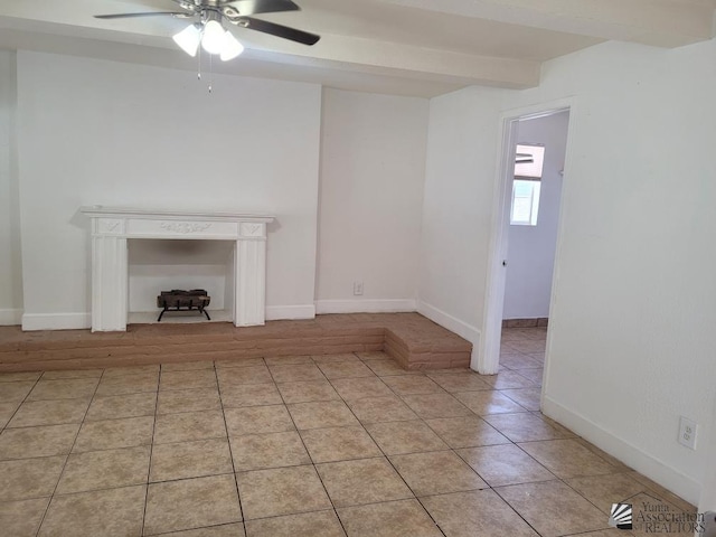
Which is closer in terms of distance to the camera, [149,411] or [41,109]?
[149,411]

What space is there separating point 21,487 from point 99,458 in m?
0.36

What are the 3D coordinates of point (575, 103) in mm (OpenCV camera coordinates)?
(1385, -1051, 3271)

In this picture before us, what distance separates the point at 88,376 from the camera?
380 centimetres

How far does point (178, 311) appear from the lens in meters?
4.67

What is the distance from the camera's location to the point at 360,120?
5.06 meters

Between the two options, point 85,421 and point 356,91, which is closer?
point 85,421

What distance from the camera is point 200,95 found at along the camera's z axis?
446 centimetres

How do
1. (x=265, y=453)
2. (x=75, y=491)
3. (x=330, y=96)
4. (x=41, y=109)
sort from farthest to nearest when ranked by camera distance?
(x=330, y=96) > (x=41, y=109) > (x=265, y=453) > (x=75, y=491)

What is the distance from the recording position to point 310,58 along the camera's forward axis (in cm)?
322

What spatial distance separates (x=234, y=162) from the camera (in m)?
4.62

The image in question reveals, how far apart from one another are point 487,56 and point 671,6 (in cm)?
129

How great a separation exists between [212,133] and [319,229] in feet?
4.36

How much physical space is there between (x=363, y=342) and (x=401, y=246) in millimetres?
1194

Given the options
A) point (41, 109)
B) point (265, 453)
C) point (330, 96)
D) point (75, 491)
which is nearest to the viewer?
point (75, 491)

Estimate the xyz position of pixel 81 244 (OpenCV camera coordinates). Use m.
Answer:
(-2.31, -0.20, 4.29)

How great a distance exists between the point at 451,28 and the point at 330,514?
268 centimetres

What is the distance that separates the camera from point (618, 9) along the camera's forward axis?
235 centimetres

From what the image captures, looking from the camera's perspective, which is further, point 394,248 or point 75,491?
point 394,248

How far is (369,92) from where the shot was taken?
196 inches

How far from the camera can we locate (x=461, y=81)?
11.9ft

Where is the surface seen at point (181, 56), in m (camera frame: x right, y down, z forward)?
(-1.33, -1.60, 3.88)

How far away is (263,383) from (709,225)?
294 cm
